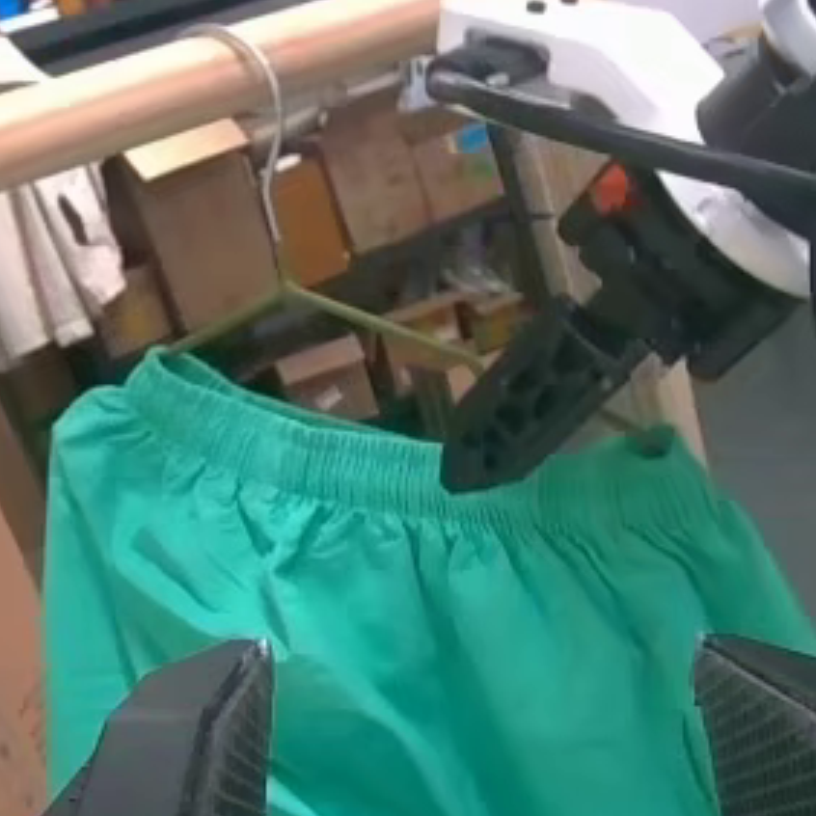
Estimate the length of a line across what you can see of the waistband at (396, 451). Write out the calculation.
True span ≈ 20.3 cm
Edge pixels: (134, 412), (709, 499)
Span in the image = √((709 - 134)² + (499 - 412)²) = 582 px
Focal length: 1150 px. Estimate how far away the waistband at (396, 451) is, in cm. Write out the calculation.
Depth = focal length · true span / span in the image = 1150 · 20.3 / 582 = 40.1 cm
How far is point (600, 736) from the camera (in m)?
0.37
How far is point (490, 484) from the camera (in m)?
0.35
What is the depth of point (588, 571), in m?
0.38
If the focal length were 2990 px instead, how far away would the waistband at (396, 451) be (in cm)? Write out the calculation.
Depth = focal length · true span / span in the image = 2990 · 20.3 / 582 = 104.3 cm
